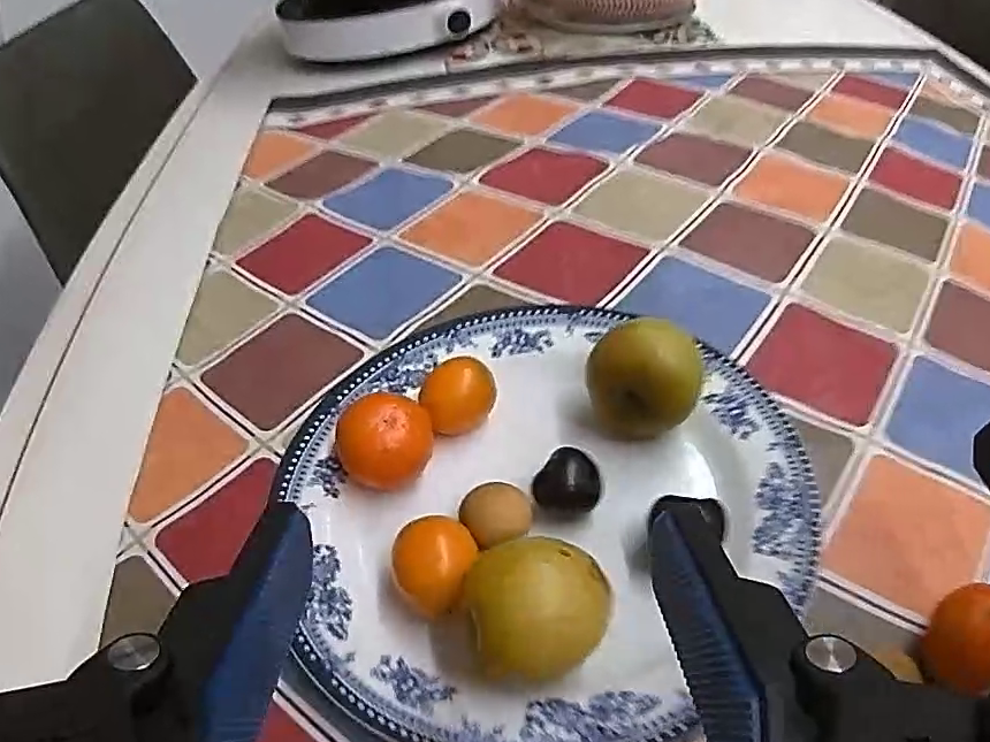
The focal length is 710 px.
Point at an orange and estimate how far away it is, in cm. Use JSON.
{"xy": [383, 430], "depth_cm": 27.3}
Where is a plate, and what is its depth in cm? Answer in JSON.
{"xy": [403, 674], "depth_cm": 22.0}
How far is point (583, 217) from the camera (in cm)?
42.7
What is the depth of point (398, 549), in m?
0.239
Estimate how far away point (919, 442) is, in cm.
27.1
